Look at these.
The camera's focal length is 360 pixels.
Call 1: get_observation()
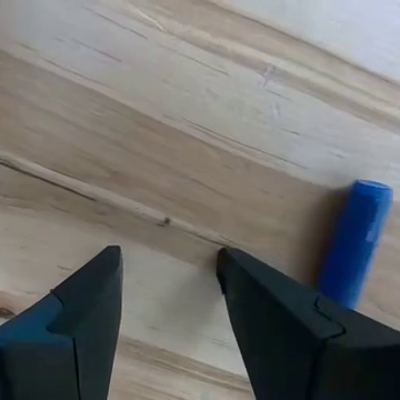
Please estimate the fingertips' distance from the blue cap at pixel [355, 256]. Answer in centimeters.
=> Around 5 centimeters to the blue cap at pixel [355, 256].
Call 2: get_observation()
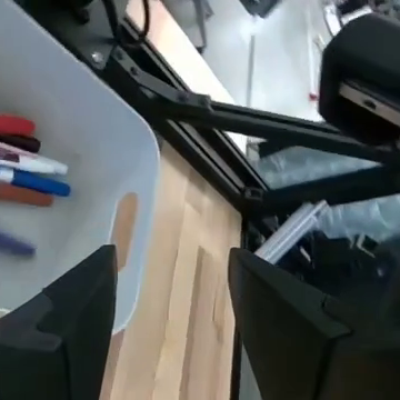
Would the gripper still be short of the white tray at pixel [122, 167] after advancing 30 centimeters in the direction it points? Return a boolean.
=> False
